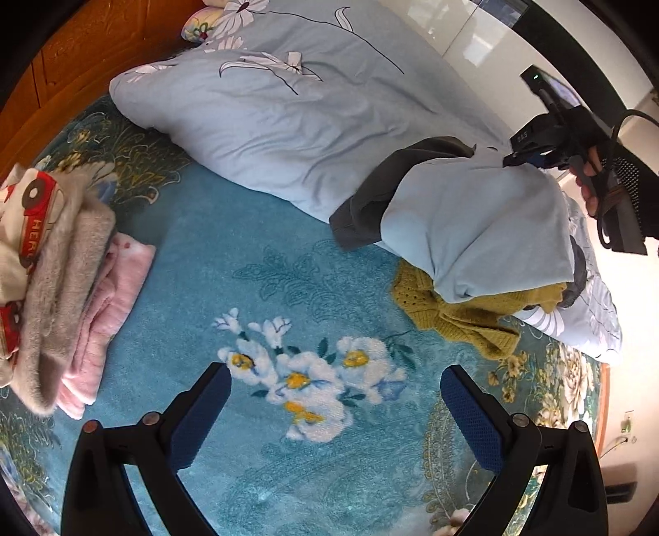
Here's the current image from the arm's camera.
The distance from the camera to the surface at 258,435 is 0.233 m.
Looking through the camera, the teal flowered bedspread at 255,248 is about 0.307 m away.
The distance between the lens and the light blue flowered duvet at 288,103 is 0.273 m.
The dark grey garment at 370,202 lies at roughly 0.291 m from the camera.
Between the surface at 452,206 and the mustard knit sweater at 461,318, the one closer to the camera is the surface at 452,206.
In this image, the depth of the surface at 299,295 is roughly 0.303 m.
